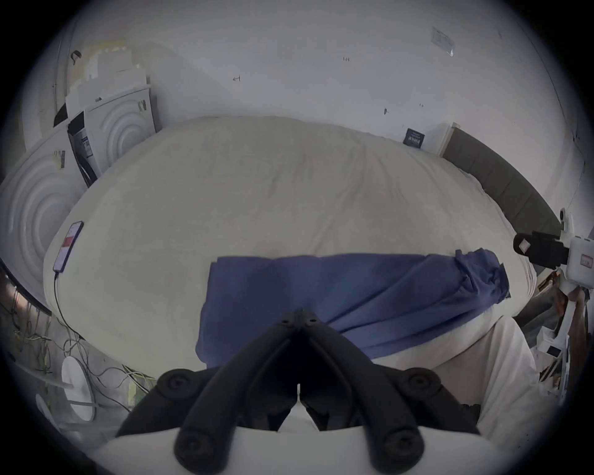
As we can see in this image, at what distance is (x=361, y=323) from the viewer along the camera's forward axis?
0.662ft

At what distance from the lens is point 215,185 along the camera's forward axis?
0.356 meters

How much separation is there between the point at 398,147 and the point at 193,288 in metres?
1.088

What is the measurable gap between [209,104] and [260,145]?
0.792 m

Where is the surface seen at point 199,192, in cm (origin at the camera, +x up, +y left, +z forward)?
(10.0, 21.1, 33.7)

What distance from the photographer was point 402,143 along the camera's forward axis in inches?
39.49

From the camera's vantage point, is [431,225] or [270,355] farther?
[431,225]

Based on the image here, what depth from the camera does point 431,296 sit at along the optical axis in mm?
227

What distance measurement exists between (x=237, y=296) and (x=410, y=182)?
0.599 metres

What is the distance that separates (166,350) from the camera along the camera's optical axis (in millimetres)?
151

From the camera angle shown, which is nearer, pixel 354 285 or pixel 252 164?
pixel 354 285

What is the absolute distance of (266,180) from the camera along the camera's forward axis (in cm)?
38.3

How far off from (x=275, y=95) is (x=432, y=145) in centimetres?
124.1

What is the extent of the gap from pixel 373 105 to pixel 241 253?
4.050 feet

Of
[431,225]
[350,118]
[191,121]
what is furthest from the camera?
[350,118]

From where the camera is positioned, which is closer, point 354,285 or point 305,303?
point 305,303

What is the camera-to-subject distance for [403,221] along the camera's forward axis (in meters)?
0.353

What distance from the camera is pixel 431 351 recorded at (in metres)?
0.182

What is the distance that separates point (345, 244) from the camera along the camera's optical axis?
289 mm

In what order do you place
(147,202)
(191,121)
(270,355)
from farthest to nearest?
1. (191,121)
2. (147,202)
3. (270,355)

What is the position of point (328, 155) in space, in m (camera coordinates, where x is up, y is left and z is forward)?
(0.269, -0.102, 0.523)

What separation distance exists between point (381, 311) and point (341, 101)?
1.182 m

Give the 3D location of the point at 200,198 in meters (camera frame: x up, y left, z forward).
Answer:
(0.084, 0.201, 0.326)
